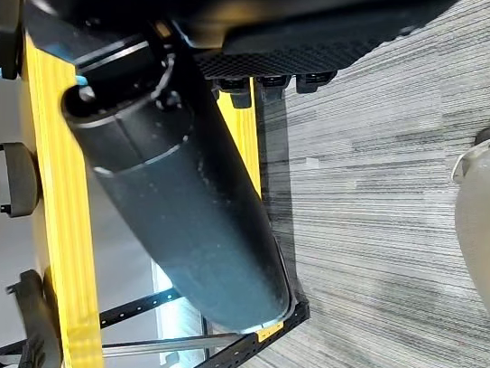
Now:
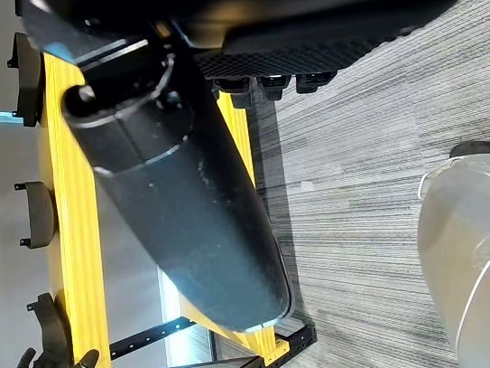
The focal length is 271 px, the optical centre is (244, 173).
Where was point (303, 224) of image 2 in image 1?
[305, 203]
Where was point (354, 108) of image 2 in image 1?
[373, 80]
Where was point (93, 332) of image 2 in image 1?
[82, 311]
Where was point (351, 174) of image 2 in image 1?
[362, 152]
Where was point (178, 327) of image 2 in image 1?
[169, 297]
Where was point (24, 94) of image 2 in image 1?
[1, 39]
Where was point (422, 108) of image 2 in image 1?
[450, 85]
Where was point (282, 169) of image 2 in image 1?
[287, 143]
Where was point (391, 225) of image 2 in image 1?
[400, 209]
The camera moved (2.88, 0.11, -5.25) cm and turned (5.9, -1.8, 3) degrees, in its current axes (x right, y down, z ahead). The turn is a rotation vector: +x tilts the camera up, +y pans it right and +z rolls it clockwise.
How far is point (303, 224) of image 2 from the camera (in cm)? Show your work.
In image 1: (305, 203)
Lens distortion: small
Corrected for the turn = (305, 203) rotated by (-5.9, 1.8, -3) degrees = (317, 228)
Disparity in x = 317 - 303 = 14 px
Pixels from centre = 317 - 244 = 73 px
Depth = (focal length * move right - pixels from centre * move ahead) / disparity = (271 * 2.88 - 73 * (-5.25)) / 14 = (780.48 - (-383.25)) / 14 = 1163.73 / 14 = 83.1 cm
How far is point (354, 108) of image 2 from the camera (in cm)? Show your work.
In image 1: (373, 80)
Lens distortion: small
Corrected for the turn = (373, 80) rotated by (-5.9, 1.8, -3) degrees = (375, 102)
Disparity in x = 375 - 354 = 21 px
Pixels from centre = 375 - 244 = 131 px
Depth = (focal length * move right - pixels from centre * move ahead) / disparity = (271 * 2.88 - 131 * (-5.25)) / 21 = (780.48 - (-687.75)) / 21 = 1468.23 / 21 = 69.9 cm
